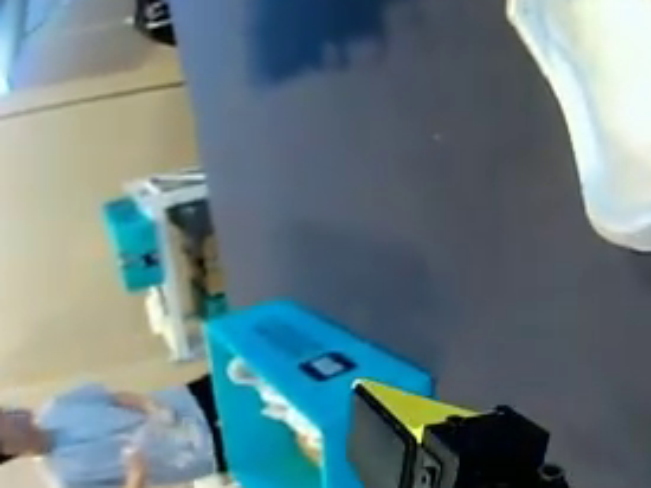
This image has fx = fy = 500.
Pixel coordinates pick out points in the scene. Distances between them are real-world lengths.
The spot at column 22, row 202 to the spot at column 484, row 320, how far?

~2.240 m

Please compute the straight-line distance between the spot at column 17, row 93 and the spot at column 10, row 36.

~1.873 m

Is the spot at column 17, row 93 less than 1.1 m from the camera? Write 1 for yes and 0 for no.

0

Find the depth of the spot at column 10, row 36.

~0.378 m

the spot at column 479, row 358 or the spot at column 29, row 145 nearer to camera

The spot at column 479, row 358

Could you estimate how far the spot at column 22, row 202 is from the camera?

~2.033 m

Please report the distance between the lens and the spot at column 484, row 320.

~0.441 m

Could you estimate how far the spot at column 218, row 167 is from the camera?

~0.945 m

